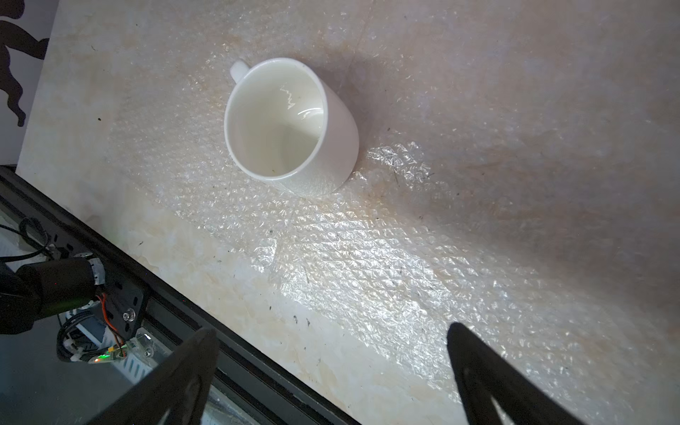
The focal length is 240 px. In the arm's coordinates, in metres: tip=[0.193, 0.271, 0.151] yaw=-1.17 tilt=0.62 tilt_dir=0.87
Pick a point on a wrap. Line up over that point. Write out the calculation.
Wrap: pixel (404, 265)
Spot straight below the gripper: (378, 275)
Error right in the image: about 0.025 m
Error up in the image: about 0.010 m
Image right, in the arm's axes = (cos(yaw), sin(yaw)) = (cos(-1.17), sin(-1.17)) = (0.390, -0.921)
Image up, in the arm's axes = (-sin(yaw), cos(yaw)) = (0.921, 0.390)
Move = error right * image right + error up * image up = 0.025 * (0.390, -0.921) + 0.010 * (0.921, 0.390) = (0.019, -0.019) m
New position = tip + move = (0.193, 0.271) + (0.019, -0.019) = (0.212, 0.252) m
Length of the move = sqrt(0.019^2 + (-0.019)^2) = 0.027 m
Lined up already (within 0.02 m)? 0.027 >= 0.02, so no
